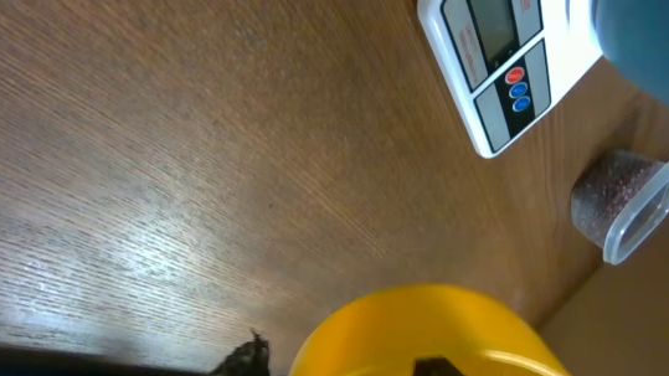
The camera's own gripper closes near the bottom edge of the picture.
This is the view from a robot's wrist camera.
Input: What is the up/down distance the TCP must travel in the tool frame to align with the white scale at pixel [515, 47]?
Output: Go 6.2 centimeters up.
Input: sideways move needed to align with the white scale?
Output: 10.1 centimeters to the right.
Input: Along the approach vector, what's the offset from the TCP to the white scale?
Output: Looks like 19.1 centimeters.
